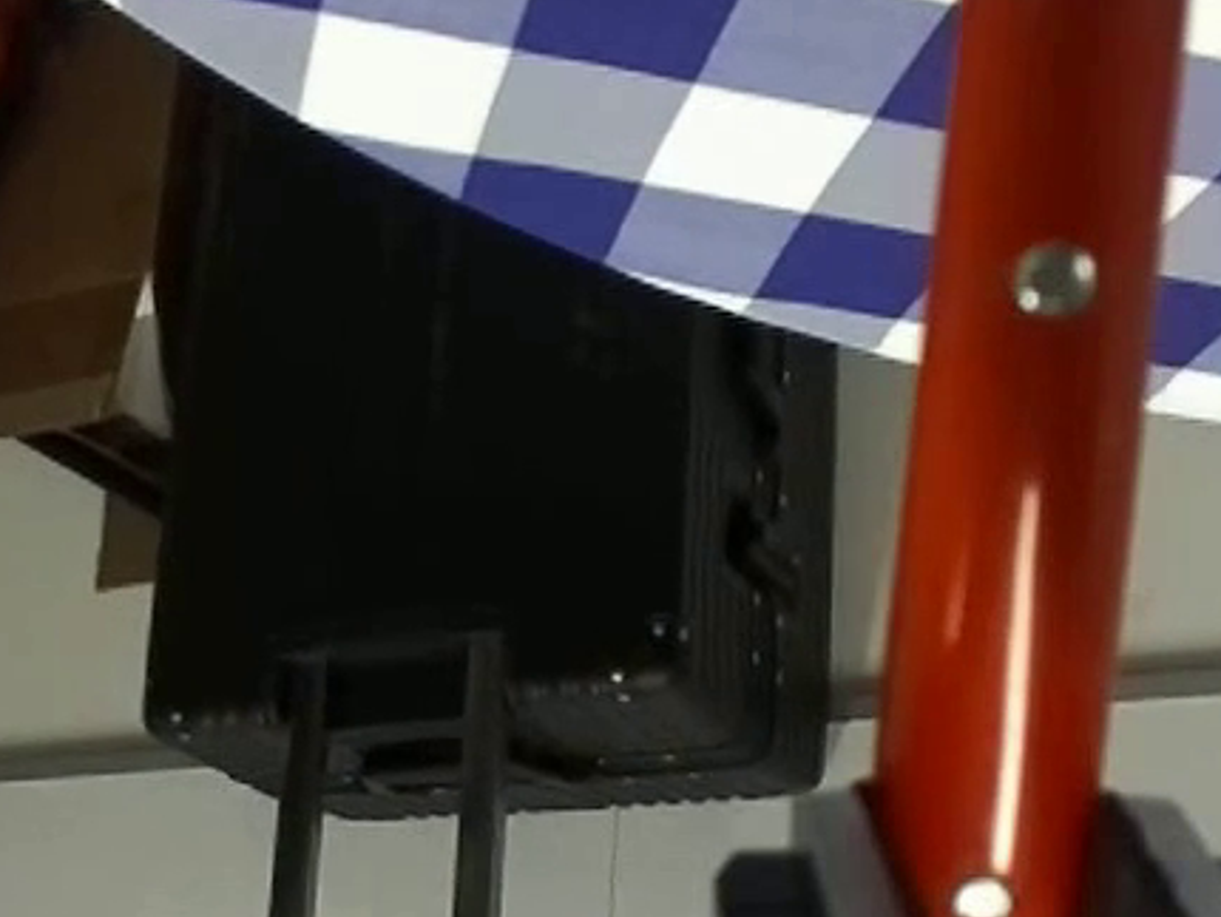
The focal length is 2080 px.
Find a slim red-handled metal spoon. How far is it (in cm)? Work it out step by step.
Location: (1040, 447)
Endpoints: (924, 334), (1150, 359)
Size in pixels = √((1150 − 924)² + (359 − 334)²) = 227 px
Real size ≈ 1.6 cm
Distance from the camera = focal length × real size ÷ size in pixels = 2080 × 1.6 ÷ 227 = 14.7 cm
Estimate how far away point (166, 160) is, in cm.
142.9
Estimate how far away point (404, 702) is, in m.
1.293
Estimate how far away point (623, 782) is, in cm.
139.2
